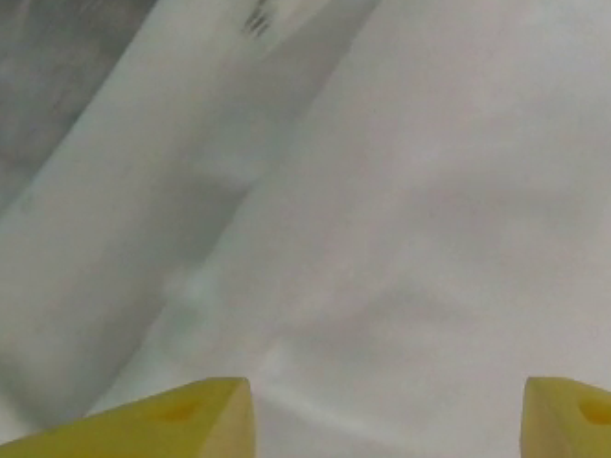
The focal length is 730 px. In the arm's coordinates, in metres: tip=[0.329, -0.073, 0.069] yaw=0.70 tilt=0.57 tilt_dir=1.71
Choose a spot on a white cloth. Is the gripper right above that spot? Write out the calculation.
White cloth: at (591, 107)
Going straight down, the gripper lands at: (301, 331)
Gap right in the image ≈ 0.066 m
Gap up in the image ≈ 0.045 m
Image right, in the arm's axes = (cos(yaw), sin(yaw)) = (cos(0.70), sin(0.70)) = (0.765, 0.644)
Image up, in the arm's axes = (-sin(yaw), cos(yaw)) = (-0.644, 0.765)
Move = gap right · image right + gap up · image up = 0.066 · (0.765, 0.644) + 0.045 · (-0.644, 0.765) = (0.022, 0.077) m
Goal = tip + move = (0.329, -0.073) + (0.022, 0.077) = (0.351, 0.004) m
Distance to move = √(0.022² + 0.077²) = 0.080 m
Lined up (within 0.02 m)? 0.080 ≥ 0.02, so no
